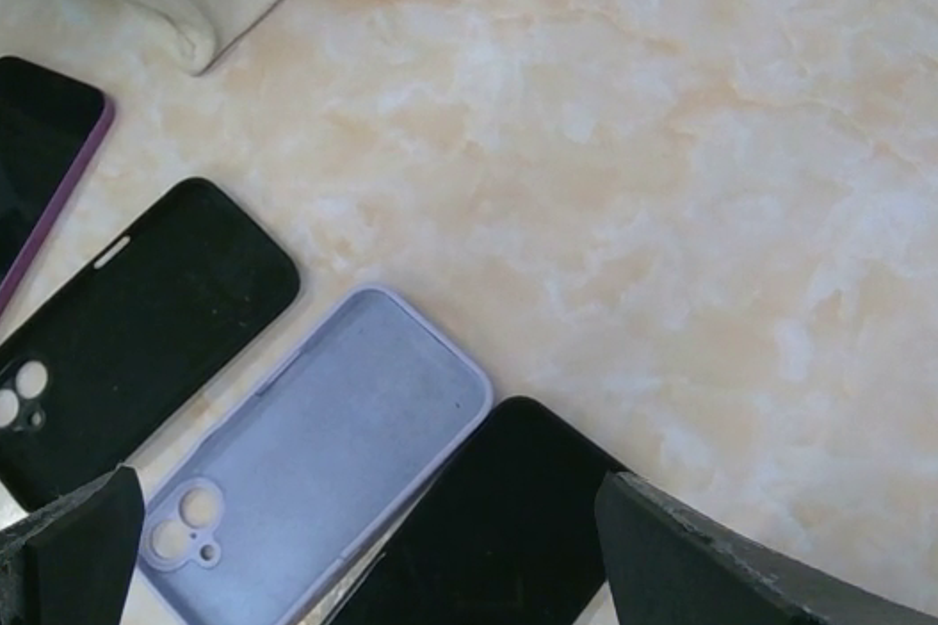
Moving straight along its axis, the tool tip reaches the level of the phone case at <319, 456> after 9.8 cm.
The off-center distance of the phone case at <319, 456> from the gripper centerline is 2.4 cm to the left.
